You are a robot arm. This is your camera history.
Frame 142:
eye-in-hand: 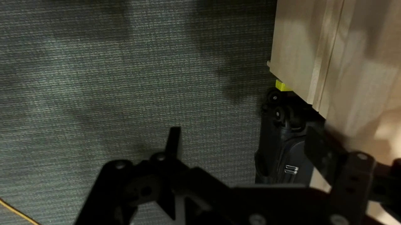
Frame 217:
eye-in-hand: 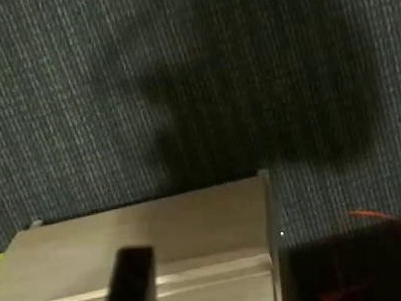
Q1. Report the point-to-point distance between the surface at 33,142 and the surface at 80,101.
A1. 10.3 cm

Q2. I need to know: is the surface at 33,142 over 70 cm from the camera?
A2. Yes

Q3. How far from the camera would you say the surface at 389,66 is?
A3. 110.5 cm

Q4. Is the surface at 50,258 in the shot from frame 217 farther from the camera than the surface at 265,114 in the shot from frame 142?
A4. Yes

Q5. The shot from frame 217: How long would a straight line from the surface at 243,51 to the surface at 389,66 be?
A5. 21.7 cm

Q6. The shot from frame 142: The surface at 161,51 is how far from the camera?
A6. 78.1 cm

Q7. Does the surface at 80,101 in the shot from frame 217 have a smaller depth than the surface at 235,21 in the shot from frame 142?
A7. No

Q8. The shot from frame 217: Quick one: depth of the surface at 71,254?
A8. 103.1 cm

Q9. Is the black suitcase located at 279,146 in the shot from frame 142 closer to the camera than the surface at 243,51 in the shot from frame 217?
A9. Yes

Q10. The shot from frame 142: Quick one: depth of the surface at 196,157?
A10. 100.0 cm

